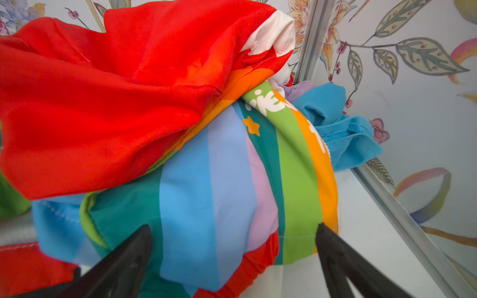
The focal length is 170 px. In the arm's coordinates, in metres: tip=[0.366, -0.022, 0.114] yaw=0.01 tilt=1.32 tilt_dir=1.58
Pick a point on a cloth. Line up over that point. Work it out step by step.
Cloth: at (346, 133)
Spot straight below the gripper: (231, 245)
Gap right in the image ≈ 0.132 m
Gap up in the image ≈ 0.108 m
Image right, in the arm's axes = (cos(yaw), sin(yaw)) = (cos(0.01), sin(0.01)) = (1.000, 0.010)
Image up, in the arm's axes = (-sin(yaw), cos(yaw)) = (-0.010, 1.000)
Move = gap right × image right + gap up × image up = 0.132 × (1.000, 0.010) + 0.108 × (-0.010, 1.000) = (0.131, 0.109) m
Goal = tip + move = (0.366, -0.022) + (0.131, 0.109) = (0.497, 0.087) m
Length of the move = √(0.131² + 0.109²) = 0.170 m
Lined up before moving (within 0.02 m)? 0.170 ≥ 0.02, so no
